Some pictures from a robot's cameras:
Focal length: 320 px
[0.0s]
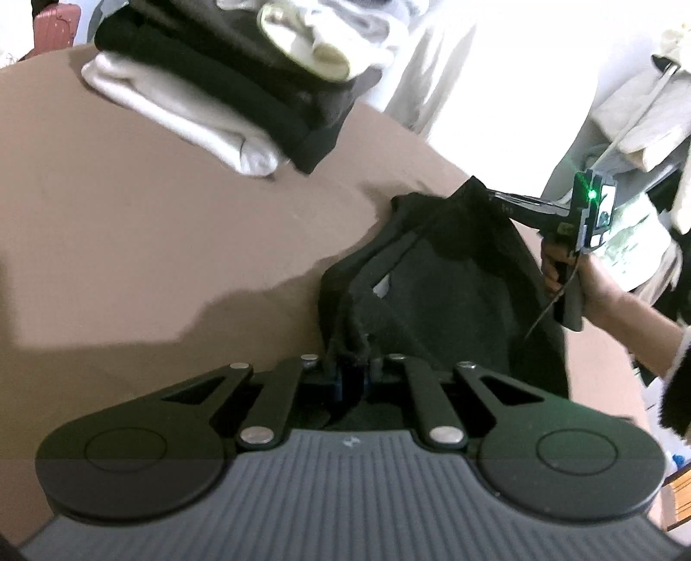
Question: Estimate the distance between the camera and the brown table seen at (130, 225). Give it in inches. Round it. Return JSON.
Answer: {"estimate_in": 7}

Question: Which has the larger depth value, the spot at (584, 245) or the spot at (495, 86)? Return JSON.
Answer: {"estimate": "spot at (495, 86)"}

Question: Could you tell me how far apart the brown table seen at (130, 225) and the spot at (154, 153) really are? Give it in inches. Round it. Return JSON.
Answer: {"estimate_in": 4}

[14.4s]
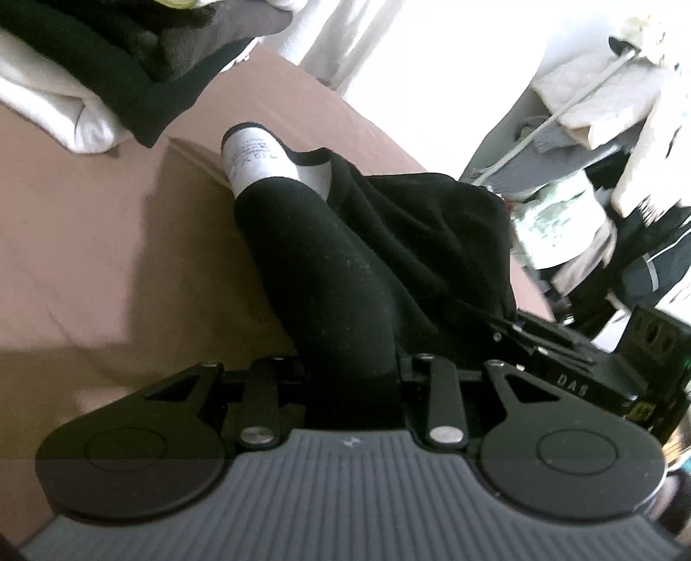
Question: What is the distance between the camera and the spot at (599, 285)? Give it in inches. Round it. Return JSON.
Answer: {"estimate_in": 48}

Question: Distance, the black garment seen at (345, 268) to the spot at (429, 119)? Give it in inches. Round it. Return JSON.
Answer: {"estimate_in": 31}

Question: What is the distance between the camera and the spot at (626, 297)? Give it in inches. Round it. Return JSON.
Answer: {"estimate_in": 42}

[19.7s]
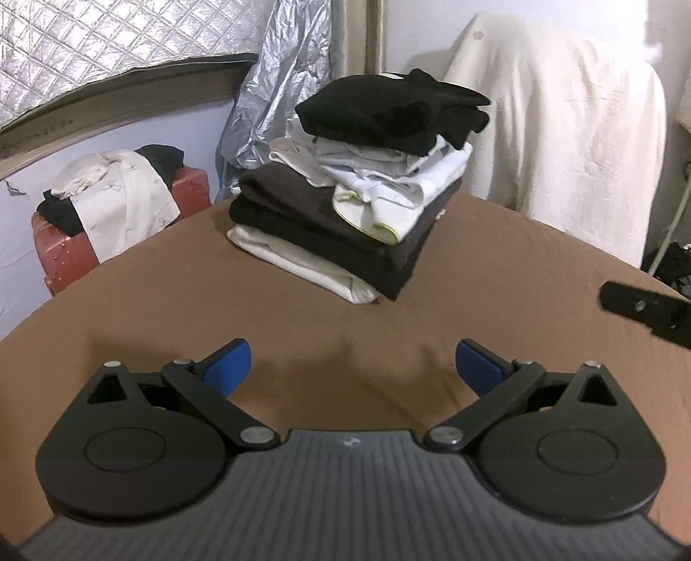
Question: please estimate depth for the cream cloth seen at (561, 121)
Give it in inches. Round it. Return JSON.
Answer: {"estimate_in": 27}

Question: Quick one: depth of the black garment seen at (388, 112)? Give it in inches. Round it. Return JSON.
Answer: {"estimate_in": 14}

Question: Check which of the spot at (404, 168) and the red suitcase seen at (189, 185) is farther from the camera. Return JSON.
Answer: {"estimate": "red suitcase seen at (189, 185)"}

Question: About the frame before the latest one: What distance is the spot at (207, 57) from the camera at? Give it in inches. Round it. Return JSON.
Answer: {"estimate_in": 6}

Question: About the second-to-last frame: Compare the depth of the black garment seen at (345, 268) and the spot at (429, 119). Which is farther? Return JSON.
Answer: {"estimate": "spot at (429, 119)"}

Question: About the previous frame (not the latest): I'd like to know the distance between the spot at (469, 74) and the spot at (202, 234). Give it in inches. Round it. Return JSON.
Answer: {"estimate_in": 32}

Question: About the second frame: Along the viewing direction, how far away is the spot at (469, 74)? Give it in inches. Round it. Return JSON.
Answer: {"estimate_in": 27}

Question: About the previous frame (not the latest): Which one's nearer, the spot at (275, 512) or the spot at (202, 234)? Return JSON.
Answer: {"estimate": "spot at (275, 512)"}

